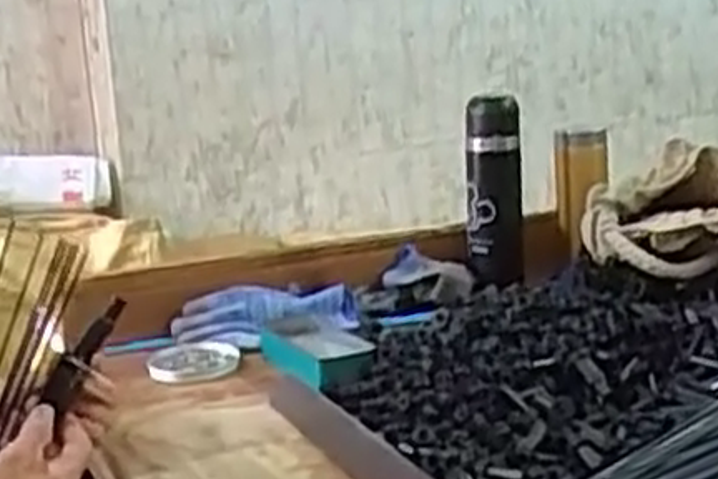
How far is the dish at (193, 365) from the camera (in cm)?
120.5
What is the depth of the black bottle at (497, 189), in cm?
137.6
